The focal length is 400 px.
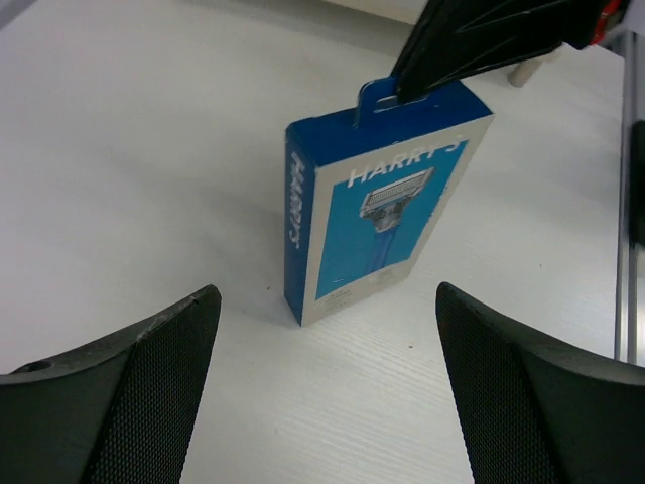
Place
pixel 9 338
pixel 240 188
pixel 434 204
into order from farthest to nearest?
1. pixel 240 188
2. pixel 9 338
3. pixel 434 204

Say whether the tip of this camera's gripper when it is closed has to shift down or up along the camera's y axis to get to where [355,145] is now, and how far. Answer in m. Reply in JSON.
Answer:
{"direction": "up", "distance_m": 0.064}

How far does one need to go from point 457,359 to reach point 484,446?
0.027m

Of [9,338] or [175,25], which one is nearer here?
[9,338]

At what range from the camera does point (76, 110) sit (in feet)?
1.228

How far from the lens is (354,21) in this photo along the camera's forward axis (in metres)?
0.504

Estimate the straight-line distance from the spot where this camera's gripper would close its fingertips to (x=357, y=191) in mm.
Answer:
76

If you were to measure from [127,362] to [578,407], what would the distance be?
8.5cm

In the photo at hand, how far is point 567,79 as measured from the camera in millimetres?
555

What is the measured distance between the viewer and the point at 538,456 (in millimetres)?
77

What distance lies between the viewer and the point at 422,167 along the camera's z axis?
8.63 inches

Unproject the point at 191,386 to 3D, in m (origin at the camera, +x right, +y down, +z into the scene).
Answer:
(-0.041, 0.044, 0.120)

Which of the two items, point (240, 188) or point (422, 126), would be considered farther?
point (240, 188)

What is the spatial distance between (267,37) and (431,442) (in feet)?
1.499

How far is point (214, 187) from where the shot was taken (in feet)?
1.225

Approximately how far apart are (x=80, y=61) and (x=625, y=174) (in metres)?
0.649

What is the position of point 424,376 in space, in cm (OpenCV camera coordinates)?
(8.5, 11.7, 34.6)

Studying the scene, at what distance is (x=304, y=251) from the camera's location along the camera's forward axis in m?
0.238

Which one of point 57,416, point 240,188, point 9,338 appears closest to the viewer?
point 57,416

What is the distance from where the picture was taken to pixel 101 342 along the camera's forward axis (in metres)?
0.091

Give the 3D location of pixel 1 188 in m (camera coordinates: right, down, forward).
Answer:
(-0.277, -0.047, 0.332)

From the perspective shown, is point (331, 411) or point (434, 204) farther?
point (331, 411)

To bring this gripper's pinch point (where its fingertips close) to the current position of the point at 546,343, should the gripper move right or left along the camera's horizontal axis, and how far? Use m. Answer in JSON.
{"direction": "right", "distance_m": 0.051}

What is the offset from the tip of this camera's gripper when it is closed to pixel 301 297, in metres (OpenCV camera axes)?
(-0.018, 0.022, 0.142)

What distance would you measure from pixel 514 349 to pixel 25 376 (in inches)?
3.73

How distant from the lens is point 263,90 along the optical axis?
43.0 centimetres

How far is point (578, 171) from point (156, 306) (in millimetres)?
501
